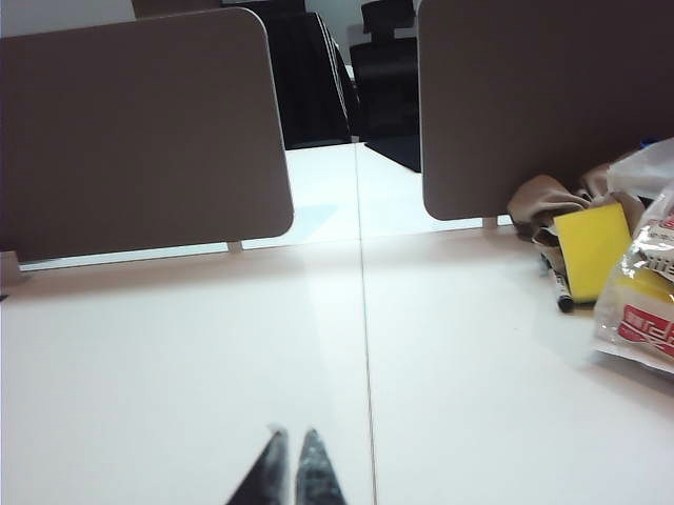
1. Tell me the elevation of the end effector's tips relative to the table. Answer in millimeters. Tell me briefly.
The tool tip's height over the table is 226mm.
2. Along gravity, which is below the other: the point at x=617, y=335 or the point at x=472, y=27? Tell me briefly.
The one that's lower is the point at x=617, y=335.
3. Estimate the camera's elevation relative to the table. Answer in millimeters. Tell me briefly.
The camera is 297mm above the table.
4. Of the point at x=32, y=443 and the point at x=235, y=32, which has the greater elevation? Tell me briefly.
Of the point at x=32, y=443 and the point at x=235, y=32, the point at x=235, y=32 is higher.
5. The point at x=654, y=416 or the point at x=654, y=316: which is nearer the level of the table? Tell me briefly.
The one that's lower is the point at x=654, y=416.
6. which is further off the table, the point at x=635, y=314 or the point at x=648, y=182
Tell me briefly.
Of the point at x=635, y=314 and the point at x=648, y=182, the point at x=648, y=182 is higher.
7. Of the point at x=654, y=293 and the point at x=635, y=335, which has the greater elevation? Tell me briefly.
Of the point at x=654, y=293 and the point at x=635, y=335, the point at x=654, y=293 is higher.
